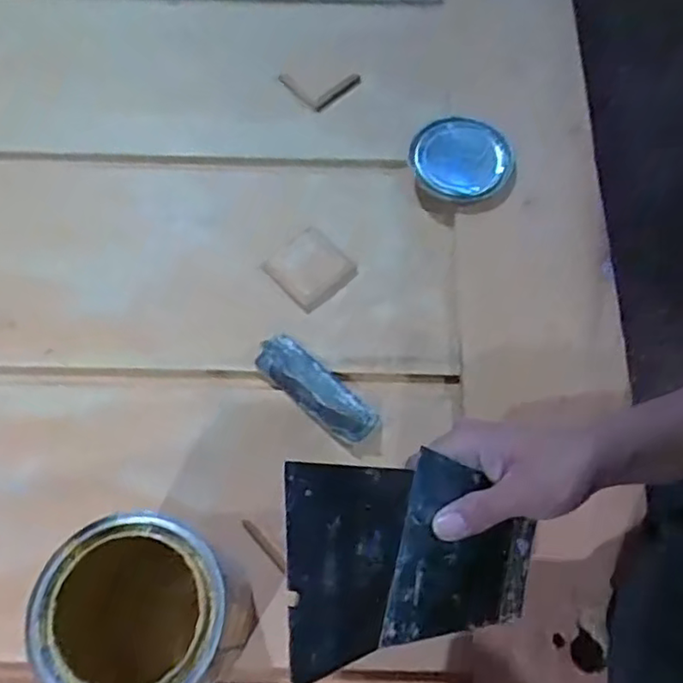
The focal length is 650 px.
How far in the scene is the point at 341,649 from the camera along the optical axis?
340 mm

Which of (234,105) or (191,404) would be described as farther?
(234,105)

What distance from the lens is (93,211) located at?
57.1 cm

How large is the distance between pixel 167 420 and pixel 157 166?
0.798 ft

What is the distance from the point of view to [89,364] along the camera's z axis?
0.54 m

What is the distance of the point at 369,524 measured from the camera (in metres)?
0.35

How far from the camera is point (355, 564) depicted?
34.7 centimetres

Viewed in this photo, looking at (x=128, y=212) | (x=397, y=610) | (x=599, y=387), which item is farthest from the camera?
(x=128, y=212)

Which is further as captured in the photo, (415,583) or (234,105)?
(234,105)

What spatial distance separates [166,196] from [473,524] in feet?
1.27

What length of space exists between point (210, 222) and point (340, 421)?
0.694 feet

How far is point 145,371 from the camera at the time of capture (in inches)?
21.04

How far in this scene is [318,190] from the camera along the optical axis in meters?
0.59

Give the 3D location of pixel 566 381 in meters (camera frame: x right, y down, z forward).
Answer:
(0.181, 0.032, 0.519)

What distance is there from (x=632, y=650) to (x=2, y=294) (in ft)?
1.84

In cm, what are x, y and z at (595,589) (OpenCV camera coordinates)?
(18.1, 17.7, 46.0)

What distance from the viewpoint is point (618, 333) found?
1.749 feet

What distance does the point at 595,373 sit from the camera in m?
0.52

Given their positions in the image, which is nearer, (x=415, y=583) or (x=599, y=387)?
(x=415, y=583)

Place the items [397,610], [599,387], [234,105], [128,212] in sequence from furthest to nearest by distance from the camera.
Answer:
1. [234,105]
2. [128,212]
3. [599,387]
4. [397,610]

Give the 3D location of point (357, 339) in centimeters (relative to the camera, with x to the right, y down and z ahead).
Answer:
(1.3, -0.2, 54.9)

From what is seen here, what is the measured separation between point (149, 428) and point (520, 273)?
1.117ft

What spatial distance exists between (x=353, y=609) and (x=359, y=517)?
49 mm
